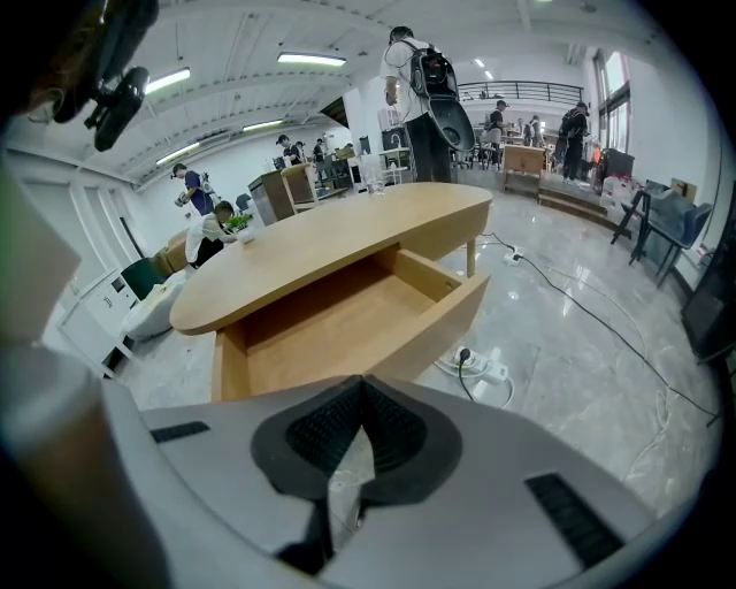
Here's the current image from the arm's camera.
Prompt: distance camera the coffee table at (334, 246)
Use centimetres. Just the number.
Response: 29.0

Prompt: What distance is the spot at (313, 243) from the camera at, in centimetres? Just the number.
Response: 32.4

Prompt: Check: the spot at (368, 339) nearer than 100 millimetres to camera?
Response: No

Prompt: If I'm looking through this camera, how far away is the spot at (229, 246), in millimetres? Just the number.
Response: 493

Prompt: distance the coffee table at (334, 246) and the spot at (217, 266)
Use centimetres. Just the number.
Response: 33.7

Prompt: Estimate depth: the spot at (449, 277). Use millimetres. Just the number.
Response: 229

